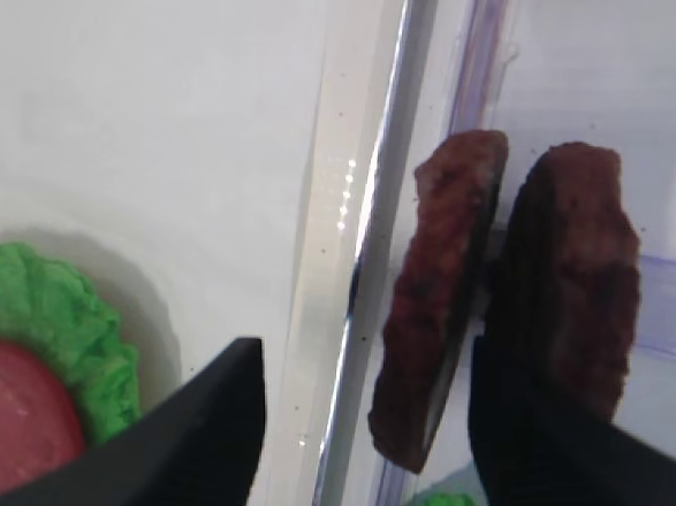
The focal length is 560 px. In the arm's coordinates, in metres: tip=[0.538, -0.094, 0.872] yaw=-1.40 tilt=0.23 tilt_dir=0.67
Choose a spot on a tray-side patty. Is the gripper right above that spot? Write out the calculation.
Tray-side patty: at (441, 299)
Spot straight below the gripper: (366, 373)
Gap right in the image ≈ 0.015 m
Gap up in the image ≈ 0.019 m
Image right, in the arm's axes = (cos(yaw), sin(yaw)) = (cos(-1.40), sin(-1.40)) = (0.170, -0.985)
Image up, in the arm's axes = (-sin(yaw), cos(yaw)) = (0.985, 0.170)
Move = gap right × image right + gap up × image up = 0.015 × (0.170, -0.985) + 0.019 × (0.985, 0.170) = (0.021, -0.012) m
New position = tip + move = (0.538, -0.094) + (0.021, -0.012) = (0.559, -0.106) m
Length of the move = √(0.021² + (-0.012)²) = 0.024 m
Lined up (within 0.02 m)? 0.024 ≥ 0.02, so no
